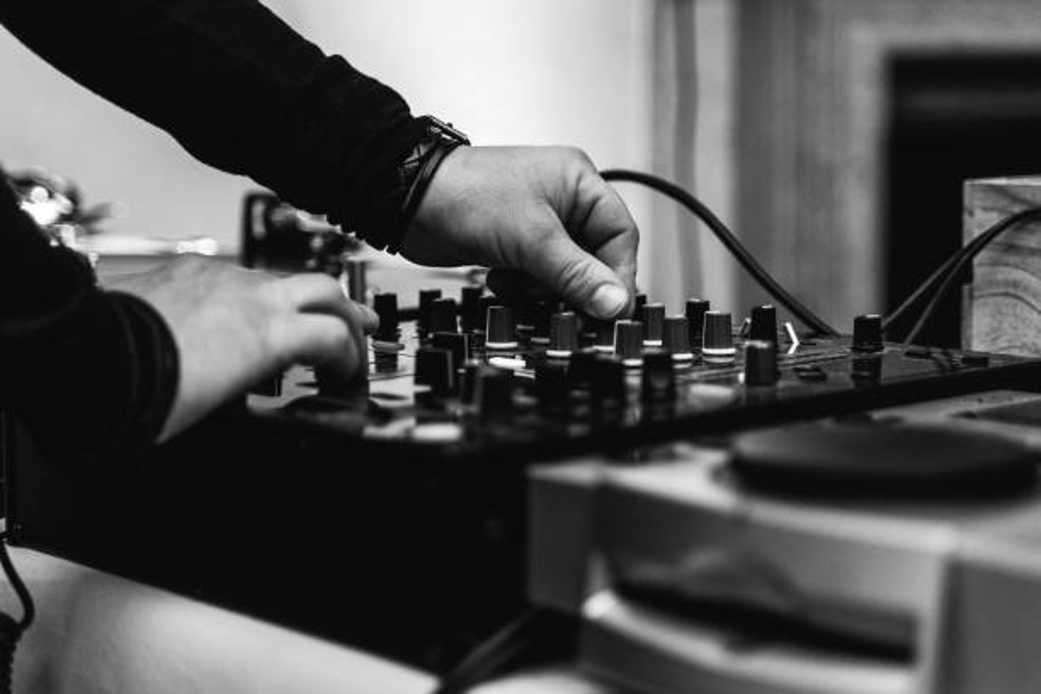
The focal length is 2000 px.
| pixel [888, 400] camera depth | 0.824m |
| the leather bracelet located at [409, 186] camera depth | 0.991m |
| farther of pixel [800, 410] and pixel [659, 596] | pixel [800, 410] |
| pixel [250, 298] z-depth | 0.771m |
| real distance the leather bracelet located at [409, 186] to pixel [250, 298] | 0.234m |
